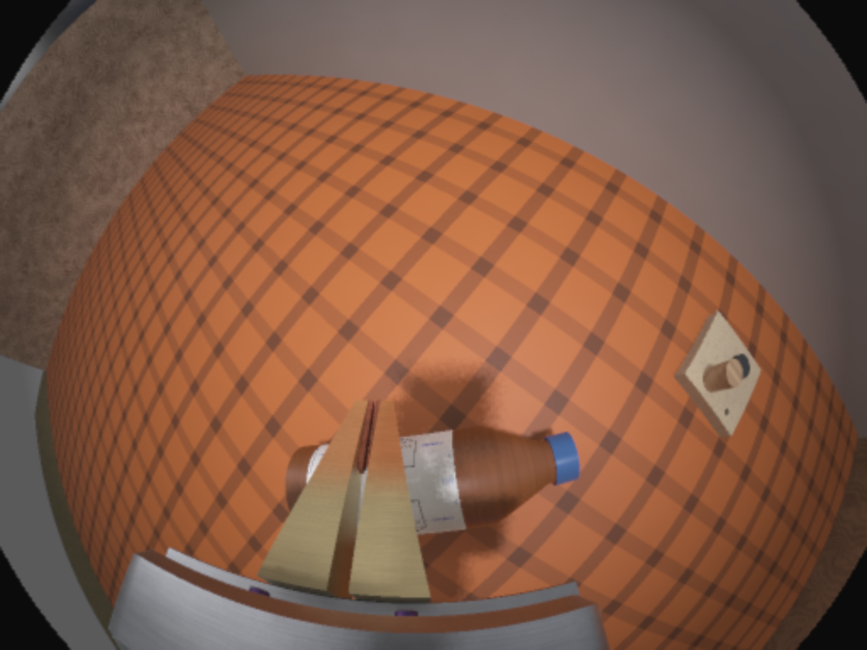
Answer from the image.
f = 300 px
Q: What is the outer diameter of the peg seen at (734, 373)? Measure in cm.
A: 2
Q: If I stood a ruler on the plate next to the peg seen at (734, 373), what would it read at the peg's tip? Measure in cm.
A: 3
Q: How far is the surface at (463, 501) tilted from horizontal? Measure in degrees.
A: 13
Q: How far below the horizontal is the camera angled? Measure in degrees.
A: 71
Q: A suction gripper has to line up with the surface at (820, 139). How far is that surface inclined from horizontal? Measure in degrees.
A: 90
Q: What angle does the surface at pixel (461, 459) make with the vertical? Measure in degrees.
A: 59
